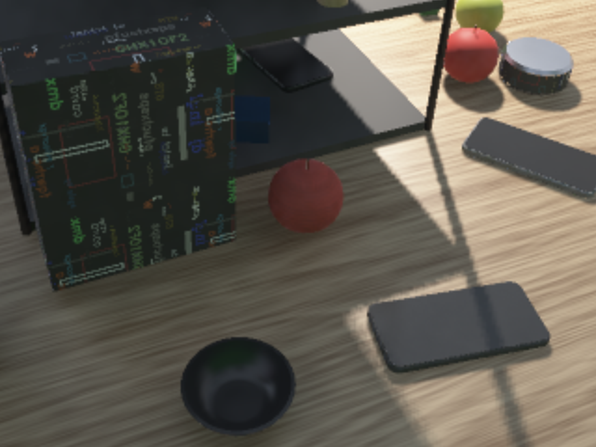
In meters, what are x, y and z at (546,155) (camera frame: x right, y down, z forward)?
(0.265, -0.073, 0.846)

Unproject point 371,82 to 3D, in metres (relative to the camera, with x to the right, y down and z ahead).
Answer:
(0.086, -0.165, 0.926)

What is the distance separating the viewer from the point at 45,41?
58.8cm

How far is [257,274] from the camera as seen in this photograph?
2.344ft

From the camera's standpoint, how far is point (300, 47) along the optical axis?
0.961 m

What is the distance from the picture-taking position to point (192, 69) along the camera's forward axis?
597mm

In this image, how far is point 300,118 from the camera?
0.868 m

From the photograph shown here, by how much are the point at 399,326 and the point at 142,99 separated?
278mm

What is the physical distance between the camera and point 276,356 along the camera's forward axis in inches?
24.55

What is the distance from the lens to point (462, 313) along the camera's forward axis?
68.2 cm

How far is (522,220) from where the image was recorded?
0.782 metres

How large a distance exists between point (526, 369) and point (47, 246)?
1.306 ft
